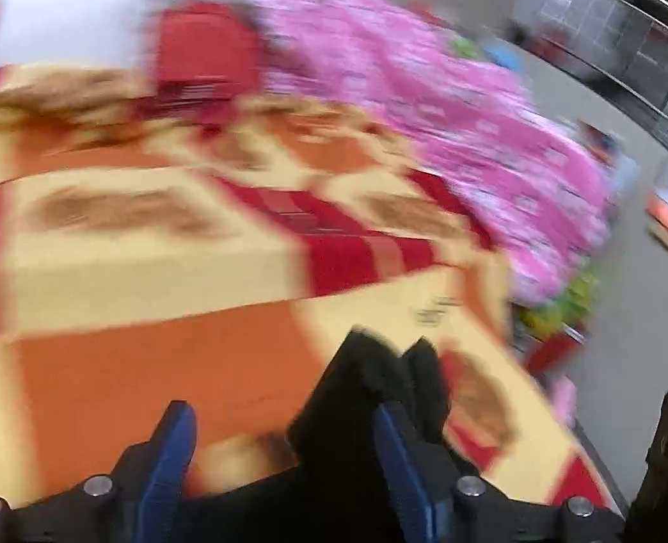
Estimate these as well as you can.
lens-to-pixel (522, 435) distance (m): 0.39
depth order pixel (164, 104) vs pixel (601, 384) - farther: pixel (601, 384)
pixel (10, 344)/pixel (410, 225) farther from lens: pixel (410, 225)
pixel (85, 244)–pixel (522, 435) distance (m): 0.46
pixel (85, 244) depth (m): 0.23
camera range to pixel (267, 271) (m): 0.33
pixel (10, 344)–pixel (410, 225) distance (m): 0.60
